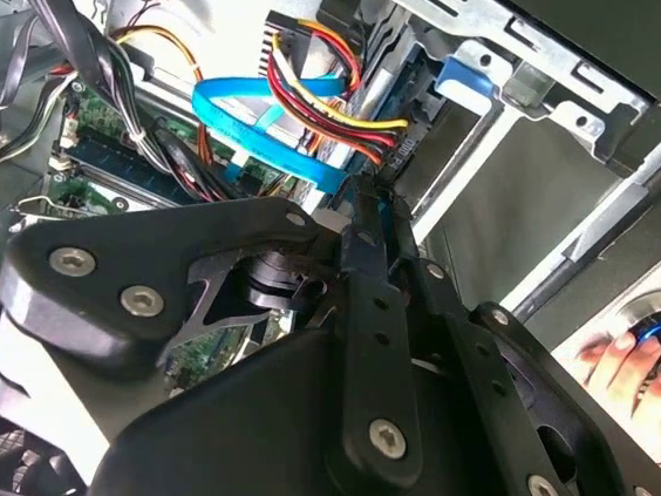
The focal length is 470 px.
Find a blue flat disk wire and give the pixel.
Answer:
(260, 135)

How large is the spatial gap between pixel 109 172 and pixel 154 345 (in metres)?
0.253

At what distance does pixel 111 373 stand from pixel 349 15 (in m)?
0.097

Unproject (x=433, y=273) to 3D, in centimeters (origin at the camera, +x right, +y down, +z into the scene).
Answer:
(2.8, 0.7, 12.5)

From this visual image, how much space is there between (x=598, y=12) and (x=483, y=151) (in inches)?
2.02

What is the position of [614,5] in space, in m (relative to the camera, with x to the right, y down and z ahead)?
(0.067, -0.057, 0.105)

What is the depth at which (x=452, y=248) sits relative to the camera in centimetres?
28.0

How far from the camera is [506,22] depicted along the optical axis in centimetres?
11.4

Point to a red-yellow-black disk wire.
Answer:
[319,104]

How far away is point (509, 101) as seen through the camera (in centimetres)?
13.9

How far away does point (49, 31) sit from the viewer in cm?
16.7

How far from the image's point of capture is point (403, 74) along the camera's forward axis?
147 mm

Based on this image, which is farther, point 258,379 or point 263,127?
point 263,127

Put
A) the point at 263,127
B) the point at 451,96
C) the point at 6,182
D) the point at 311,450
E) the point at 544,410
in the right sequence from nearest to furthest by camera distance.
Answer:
1. the point at 311,450
2. the point at 544,410
3. the point at 451,96
4. the point at 263,127
5. the point at 6,182

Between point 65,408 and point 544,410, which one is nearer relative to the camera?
point 65,408

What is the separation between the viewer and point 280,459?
61 millimetres

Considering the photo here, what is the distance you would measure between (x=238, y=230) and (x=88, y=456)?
48 mm

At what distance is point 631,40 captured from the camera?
10.9 centimetres

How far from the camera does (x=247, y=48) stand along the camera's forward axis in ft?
0.932
